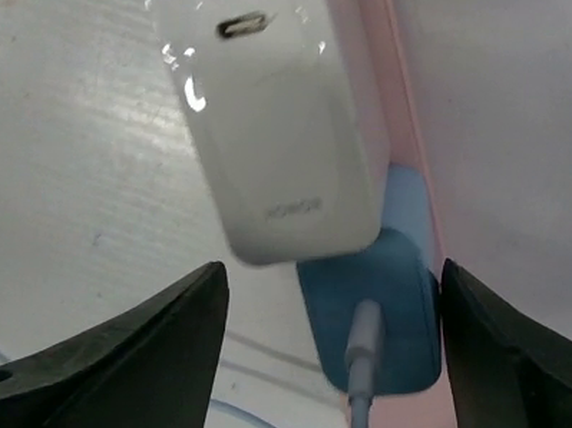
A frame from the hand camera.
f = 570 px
Query: What is the lateral distance, with direction, from the gripper tips to the pink power strip located at <420, 418>? Round it. Tell me briefly.
Result: Looks like 3 cm right.
Query: From fingertips to the blue charger located at <389, 274>, what's the distance? Round it. Tell me briefly.
Result: 4 cm in a straight line.
Query: I need the distance from the fingertips to the white adapter located at <258, 20>. Round it. Answer in a sentence.
Result: The gap is 8 cm.
